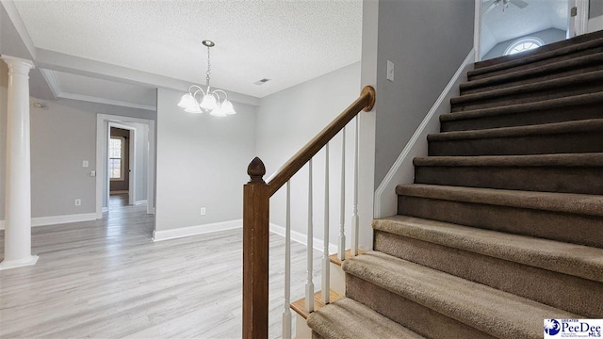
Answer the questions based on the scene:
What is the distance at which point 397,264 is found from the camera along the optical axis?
128 cm

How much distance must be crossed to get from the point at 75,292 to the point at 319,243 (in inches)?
103

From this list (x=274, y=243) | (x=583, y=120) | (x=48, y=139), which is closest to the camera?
(x=583, y=120)

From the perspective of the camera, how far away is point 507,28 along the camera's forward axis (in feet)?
14.6

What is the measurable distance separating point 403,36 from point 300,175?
8.18ft

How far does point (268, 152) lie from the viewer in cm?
457

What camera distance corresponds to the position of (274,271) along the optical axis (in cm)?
274

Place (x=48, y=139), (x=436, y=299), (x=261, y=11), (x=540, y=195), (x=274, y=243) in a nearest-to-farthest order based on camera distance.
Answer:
(x=436, y=299) → (x=540, y=195) → (x=261, y=11) → (x=274, y=243) → (x=48, y=139)

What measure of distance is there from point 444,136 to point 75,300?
3.28 m

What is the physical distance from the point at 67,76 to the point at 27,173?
171 centimetres

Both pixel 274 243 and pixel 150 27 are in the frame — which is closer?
pixel 150 27

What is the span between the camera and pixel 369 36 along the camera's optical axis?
1511 millimetres

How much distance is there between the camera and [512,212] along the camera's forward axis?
47.7 inches

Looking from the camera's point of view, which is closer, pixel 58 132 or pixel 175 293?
pixel 175 293

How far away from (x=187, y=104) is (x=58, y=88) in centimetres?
334

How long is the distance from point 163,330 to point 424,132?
7.85 ft

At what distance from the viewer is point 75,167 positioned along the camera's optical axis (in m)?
4.80

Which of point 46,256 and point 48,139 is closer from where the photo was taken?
point 46,256

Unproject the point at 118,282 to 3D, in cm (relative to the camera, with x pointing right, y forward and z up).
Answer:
(-180, 245, -111)

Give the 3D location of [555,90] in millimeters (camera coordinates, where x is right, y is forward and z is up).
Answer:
(1745, 1711, 541)

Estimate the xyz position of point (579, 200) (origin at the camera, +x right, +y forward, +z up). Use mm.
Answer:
(1159, 1036, -127)

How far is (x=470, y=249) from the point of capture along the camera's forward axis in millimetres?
1096

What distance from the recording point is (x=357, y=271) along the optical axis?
1.27 m
